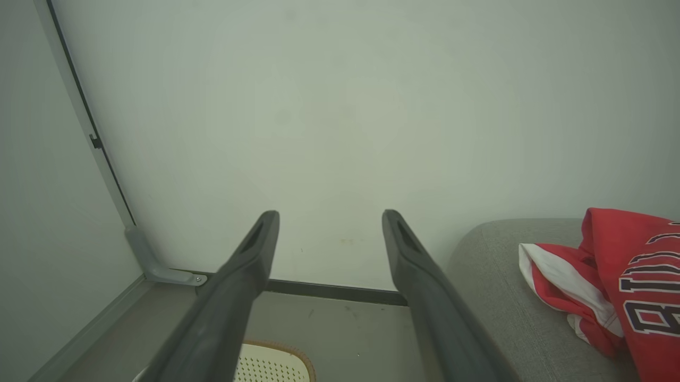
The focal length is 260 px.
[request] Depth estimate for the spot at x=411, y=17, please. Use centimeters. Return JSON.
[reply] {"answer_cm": 43.6}
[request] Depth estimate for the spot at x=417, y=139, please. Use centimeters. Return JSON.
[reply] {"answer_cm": 53.3}
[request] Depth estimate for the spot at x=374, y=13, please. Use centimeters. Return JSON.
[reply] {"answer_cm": 44.3}
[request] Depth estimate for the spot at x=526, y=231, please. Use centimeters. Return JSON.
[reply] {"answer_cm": 45.5}
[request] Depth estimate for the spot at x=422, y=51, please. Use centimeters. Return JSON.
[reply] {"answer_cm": 45.7}
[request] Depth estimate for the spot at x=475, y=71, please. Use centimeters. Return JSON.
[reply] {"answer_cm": 45.6}
